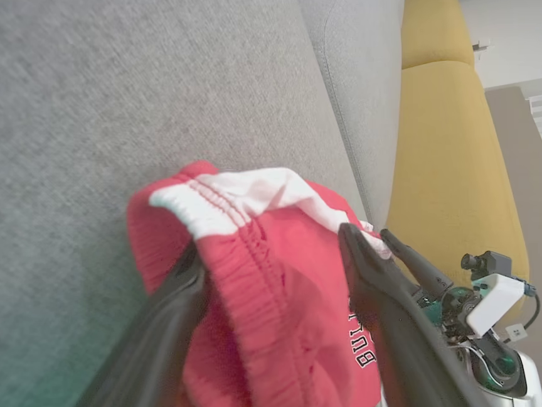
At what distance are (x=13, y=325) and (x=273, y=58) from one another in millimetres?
191

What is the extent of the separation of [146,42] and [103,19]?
0.65 inches

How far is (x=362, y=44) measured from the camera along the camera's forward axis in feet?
1.901

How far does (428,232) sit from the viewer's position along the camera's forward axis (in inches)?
31.87

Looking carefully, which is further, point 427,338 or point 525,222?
point 525,222

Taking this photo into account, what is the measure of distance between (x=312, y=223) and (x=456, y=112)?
3.991 ft

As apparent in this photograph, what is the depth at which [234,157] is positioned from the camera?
15.7cm

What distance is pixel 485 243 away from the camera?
0.734 metres

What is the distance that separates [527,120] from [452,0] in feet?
3.363

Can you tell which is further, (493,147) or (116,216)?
(493,147)

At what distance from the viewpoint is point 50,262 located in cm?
8.6

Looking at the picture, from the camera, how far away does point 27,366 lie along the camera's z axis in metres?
0.081

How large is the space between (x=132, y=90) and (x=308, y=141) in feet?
0.514

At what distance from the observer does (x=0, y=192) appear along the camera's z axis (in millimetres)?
77

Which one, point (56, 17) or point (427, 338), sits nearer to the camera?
point (427, 338)

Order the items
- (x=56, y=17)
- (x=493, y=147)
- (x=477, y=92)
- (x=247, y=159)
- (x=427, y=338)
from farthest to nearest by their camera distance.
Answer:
(x=477, y=92)
(x=493, y=147)
(x=247, y=159)
(x=56, y=17)
(x=427, y=338)

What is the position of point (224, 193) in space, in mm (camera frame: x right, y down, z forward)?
(-16, -3, 106)

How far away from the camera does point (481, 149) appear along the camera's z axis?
955mm

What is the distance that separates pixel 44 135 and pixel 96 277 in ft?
0.147

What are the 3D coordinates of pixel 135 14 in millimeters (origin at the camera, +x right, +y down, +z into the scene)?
(-49, -69, 112)

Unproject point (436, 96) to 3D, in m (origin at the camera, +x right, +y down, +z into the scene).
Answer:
(0.665, -0.431, 1.219)

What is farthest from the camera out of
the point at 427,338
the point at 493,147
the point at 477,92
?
the point at 477,92

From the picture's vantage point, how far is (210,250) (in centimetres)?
8.9
